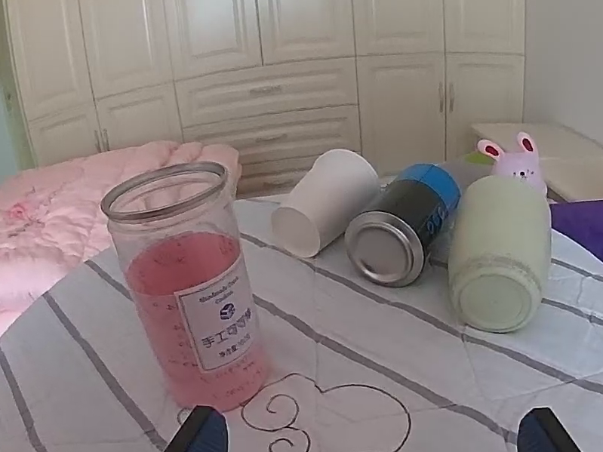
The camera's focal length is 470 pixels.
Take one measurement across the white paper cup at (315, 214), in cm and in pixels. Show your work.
Actual span ≈ 11.2 cm
Endpoints: (286, 250), (363, 157)
Span in the image = sqrt((363 - 286)^2 + (250 - 157)^2) = 121 px
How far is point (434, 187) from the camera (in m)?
0.381
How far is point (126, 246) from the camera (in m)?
0.202
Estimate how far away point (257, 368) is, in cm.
26.9
